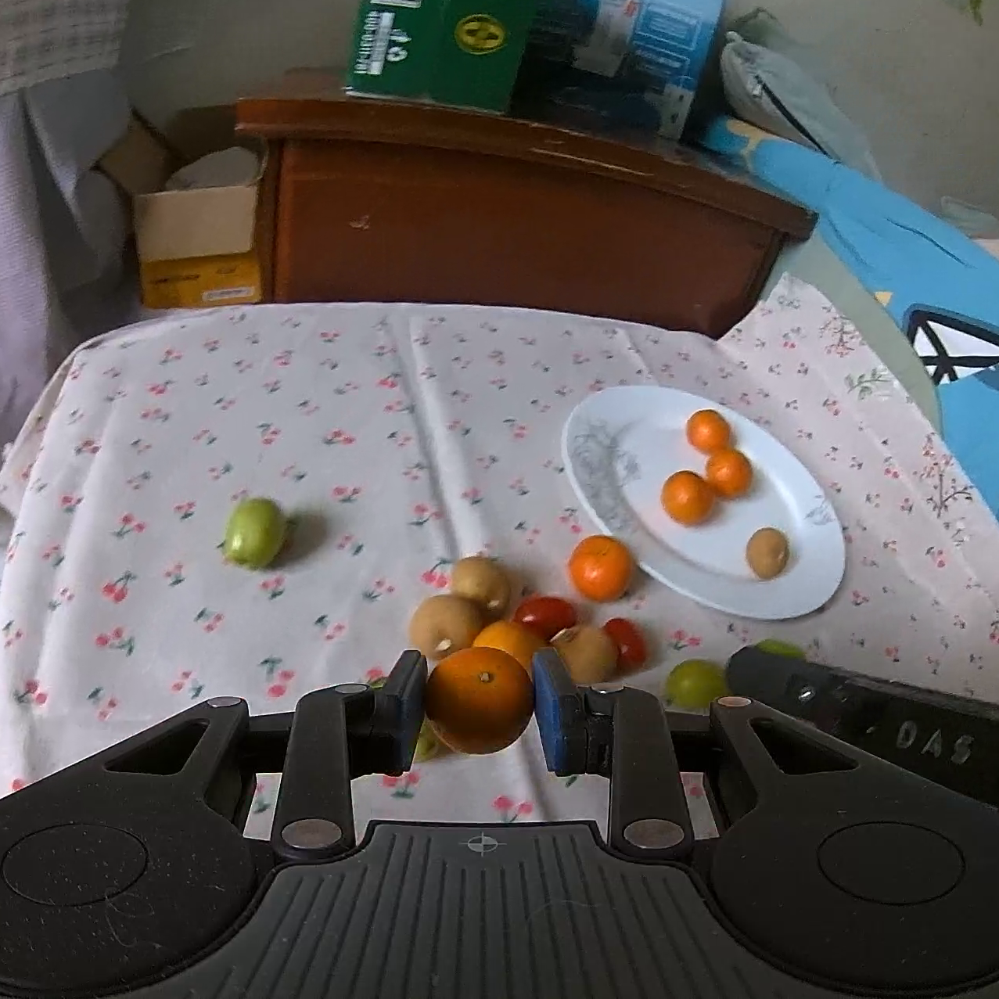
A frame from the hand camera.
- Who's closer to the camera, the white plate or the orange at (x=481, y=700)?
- The orange.
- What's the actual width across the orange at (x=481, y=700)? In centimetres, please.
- 2.5 cm.
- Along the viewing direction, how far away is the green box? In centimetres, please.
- 28.6 cm.
